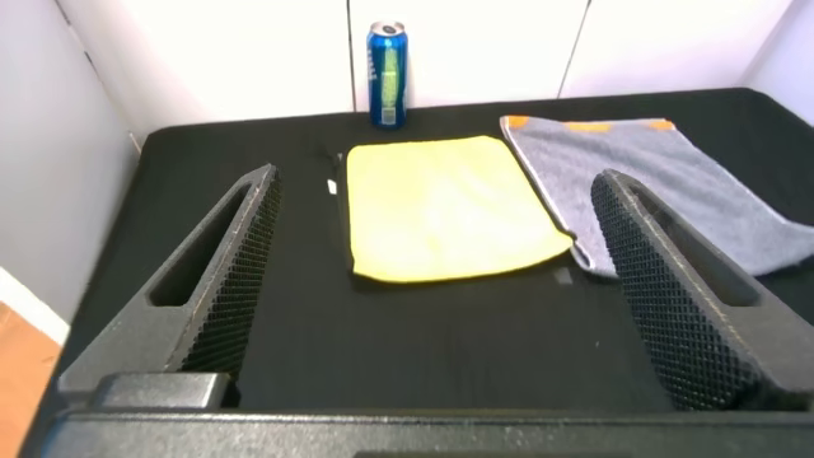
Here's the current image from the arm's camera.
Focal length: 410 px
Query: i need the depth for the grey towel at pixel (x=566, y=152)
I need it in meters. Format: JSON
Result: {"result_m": 0.716}
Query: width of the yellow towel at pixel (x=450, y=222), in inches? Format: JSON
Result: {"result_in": 11.3}
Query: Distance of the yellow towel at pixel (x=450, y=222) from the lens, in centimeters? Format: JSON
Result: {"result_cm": 59.1}
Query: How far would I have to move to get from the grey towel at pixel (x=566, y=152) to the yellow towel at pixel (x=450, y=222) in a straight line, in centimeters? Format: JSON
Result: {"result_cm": 28.0}
